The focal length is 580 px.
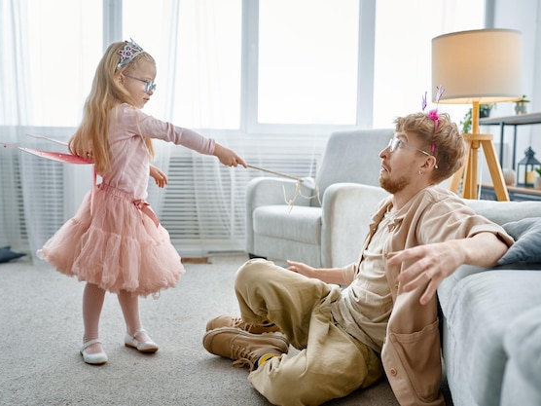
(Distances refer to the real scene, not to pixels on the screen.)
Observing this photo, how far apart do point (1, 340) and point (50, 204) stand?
190cm

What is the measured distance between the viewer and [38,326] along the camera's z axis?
7.54 feet

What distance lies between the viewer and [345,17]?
4090 millimetres

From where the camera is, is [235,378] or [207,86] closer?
[235,378]

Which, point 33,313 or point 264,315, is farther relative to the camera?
point 33,313

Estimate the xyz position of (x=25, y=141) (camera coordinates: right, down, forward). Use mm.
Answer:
(-1608, -403, 3808)

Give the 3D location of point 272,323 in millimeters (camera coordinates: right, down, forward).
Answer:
(8, 395, 1911)

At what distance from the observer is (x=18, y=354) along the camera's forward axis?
6.40 ft

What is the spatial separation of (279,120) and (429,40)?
45.6 inches

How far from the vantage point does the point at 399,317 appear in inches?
52.6

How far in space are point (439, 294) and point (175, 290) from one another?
1.81 meters

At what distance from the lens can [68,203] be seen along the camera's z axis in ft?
12.7

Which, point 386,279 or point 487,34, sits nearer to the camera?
point 386,279

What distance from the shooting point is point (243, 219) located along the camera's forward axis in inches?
158

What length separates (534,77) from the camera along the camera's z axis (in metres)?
4.11

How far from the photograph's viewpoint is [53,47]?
12.6 ft

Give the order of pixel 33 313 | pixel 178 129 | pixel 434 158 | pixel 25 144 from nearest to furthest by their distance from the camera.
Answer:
1. pixel 434 158
2. pixel 178 129
3. pixel 33 313
4. pixel 25 144

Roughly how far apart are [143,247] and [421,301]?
1146 millimetres

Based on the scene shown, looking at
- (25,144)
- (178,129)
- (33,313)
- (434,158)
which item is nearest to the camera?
(434,158)

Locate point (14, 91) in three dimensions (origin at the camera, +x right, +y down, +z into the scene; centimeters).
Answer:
(-168, -73, 379)

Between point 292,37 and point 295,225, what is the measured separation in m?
1.74

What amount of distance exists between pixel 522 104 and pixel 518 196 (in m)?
0.66

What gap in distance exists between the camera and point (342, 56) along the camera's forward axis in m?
4.10
